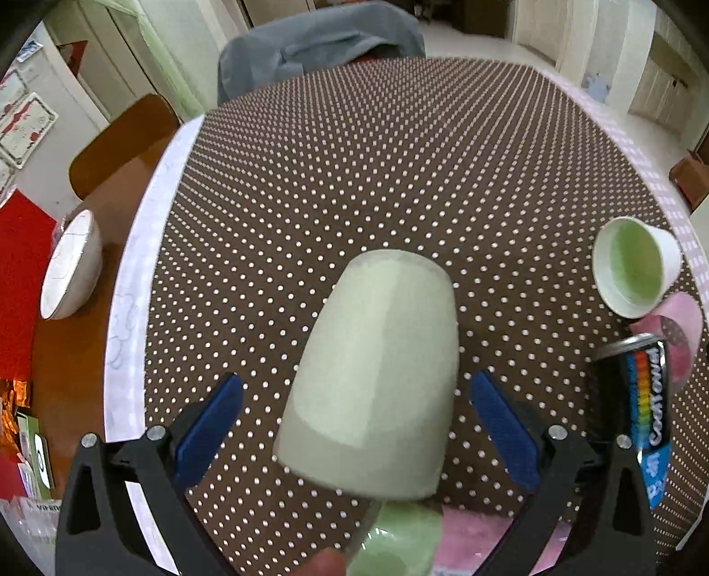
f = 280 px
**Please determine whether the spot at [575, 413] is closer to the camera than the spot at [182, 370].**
Yes.

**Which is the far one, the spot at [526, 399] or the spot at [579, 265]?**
The spot at [579, 265].

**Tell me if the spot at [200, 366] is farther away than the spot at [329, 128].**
No.

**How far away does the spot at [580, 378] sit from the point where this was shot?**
5.3 in.

